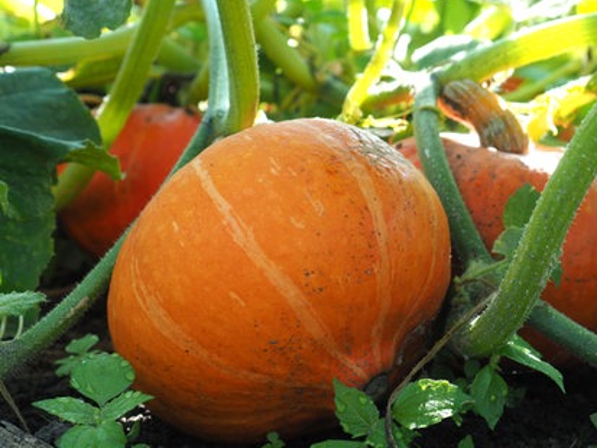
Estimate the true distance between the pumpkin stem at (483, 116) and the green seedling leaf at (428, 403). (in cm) Roughly 27.0 centimetres
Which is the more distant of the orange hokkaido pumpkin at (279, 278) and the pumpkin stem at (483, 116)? The pumpkin stem
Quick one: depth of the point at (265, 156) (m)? Roughly 0.874 metres
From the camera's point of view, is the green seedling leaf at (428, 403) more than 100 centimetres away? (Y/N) N
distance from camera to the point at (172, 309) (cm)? Roughly 85.6 centimetres
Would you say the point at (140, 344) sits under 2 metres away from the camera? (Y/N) Y
